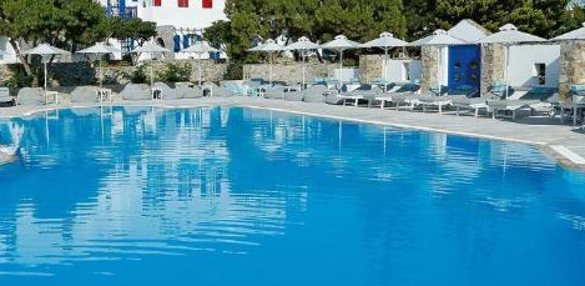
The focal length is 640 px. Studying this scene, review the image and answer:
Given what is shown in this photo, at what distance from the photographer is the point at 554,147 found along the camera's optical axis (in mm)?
12876

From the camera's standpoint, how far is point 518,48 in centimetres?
2256

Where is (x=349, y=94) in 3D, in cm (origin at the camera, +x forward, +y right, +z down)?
(2195, 184, -164)

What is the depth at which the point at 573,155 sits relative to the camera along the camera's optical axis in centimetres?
1209

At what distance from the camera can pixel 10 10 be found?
78.3 feet

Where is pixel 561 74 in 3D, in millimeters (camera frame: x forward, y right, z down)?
(19648, 7500, -2001)

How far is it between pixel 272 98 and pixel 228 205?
1663 centimetres

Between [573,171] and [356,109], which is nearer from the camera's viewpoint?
[573,171]

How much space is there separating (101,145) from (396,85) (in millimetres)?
12584

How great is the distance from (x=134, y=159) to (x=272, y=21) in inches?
847

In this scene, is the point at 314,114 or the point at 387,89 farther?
the point at 387,89

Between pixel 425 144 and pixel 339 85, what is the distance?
1060 cm

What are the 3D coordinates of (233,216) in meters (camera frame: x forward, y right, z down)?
(8.07, -0.75, 0.91)

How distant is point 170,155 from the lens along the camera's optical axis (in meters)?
12.4

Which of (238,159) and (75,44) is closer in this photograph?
(238,159)

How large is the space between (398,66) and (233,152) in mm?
14926

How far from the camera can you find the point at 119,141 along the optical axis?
14.2 metres

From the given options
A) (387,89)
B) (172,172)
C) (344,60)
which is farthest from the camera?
(344,60)

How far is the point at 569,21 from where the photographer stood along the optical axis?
1326 inches

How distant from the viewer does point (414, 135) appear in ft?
50.1

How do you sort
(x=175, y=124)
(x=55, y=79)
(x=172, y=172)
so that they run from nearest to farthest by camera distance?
(x=172, y=172) < (x=175, y=124) < (x=55, y=79)

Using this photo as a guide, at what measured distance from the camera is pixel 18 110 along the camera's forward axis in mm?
20281

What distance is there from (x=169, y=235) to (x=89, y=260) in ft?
3.68
